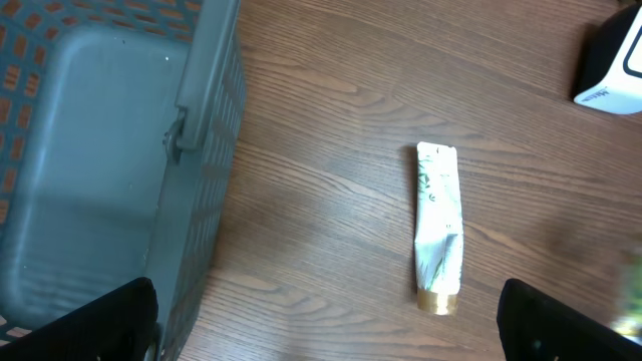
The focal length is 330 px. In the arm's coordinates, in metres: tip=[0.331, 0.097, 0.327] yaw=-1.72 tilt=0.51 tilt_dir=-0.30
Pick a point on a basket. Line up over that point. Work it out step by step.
Basket: pixel (91, 181)
Going straight down, the gripper lands at: (300, 218)
Gap right in the image ≈ -0.258 m
Gap up in the image ≈ 0.044 m
Image right, in the arm's axes = (cos(yaw), sin(yaw)) = (cos(-1.72), sin(-1.72)) = (-0.149, -0.989)
Image up, in the arm's axes = (-sin(yaw), cos(yaw)) = (0.989, -0.149)
Move = gap right × image right + gap up × image up = -0.258 × (-0.149, -0.989) + 0.044 × (0.989, -0.149) = (0.082, 0.249) m
New position = tip + move = (0.331, 0.097) + (0.082, 0.249) = (0.413, 0.346) m
Length of the move = √(0.082² + 0.249²) = 0.262 m
Lined up before moving (within 0.02 m)? 0.262 ≥ 0.02, so no
